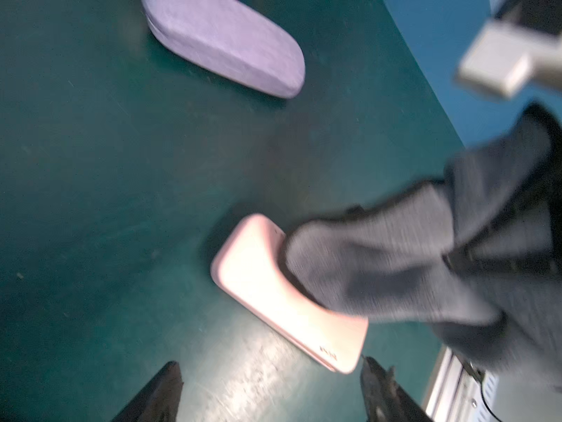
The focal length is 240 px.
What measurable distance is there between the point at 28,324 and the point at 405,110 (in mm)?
482

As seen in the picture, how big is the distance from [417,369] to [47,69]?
470 millimetres

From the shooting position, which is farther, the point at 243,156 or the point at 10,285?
the point at 243,156

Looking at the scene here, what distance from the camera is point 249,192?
23.0 cm

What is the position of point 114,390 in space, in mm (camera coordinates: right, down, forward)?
(-116, 117, 158)

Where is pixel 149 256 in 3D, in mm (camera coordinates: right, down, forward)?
(-103, 33, 181)

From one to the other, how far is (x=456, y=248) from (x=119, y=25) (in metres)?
0.304

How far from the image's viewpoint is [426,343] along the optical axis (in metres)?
0.320

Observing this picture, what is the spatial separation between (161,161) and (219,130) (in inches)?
2.41

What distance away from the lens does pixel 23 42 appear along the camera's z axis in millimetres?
165

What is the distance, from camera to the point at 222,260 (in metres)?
0.187

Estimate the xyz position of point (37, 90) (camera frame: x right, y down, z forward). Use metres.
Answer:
(-0.176, -0.081, 0.164)

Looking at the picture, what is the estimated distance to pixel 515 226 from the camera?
13.5 cm

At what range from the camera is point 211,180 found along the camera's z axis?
21.4 cm

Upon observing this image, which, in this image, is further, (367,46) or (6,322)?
(367,46)

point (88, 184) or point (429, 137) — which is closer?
point (88, 184)

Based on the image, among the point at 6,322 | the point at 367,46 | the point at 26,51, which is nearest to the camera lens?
the point at 6,322

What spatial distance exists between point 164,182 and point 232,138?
75 millimetres

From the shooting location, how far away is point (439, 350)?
331 mm

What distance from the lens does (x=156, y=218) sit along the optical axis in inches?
7.37

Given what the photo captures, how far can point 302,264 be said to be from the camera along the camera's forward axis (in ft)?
0.583

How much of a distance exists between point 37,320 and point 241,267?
5.29 inches

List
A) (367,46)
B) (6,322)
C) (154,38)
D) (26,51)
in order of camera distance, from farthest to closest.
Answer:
(367,46), (154,38), (26,51), (6,322)
